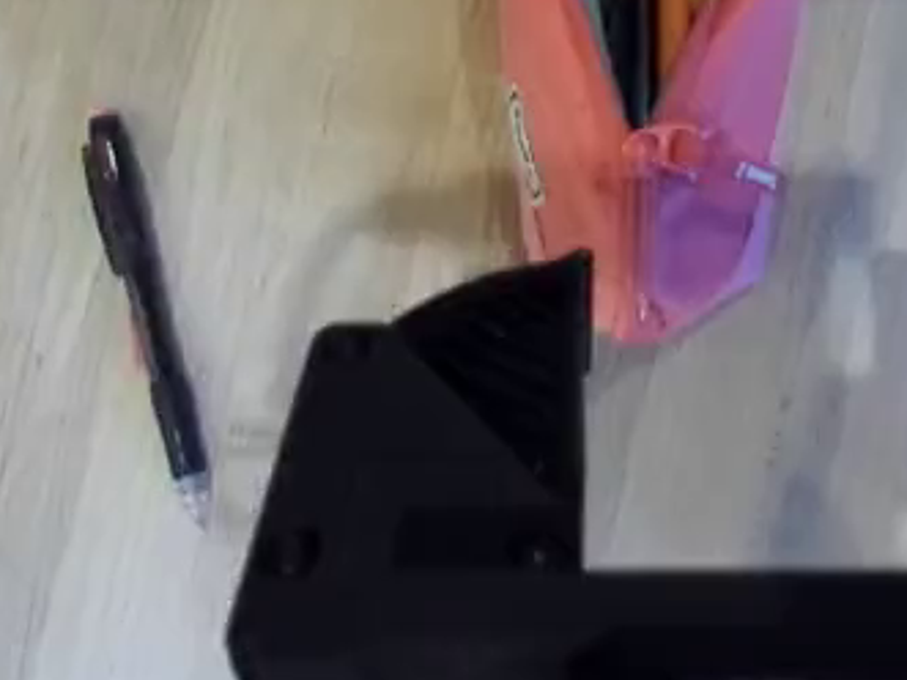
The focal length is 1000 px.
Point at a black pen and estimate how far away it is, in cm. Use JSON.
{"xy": [110, 160], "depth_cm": 34.3}
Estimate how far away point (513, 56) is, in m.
0.273
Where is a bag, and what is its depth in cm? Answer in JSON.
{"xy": [659, 193], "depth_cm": 25.8}
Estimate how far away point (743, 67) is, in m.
0.269
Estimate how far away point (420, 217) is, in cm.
34.9
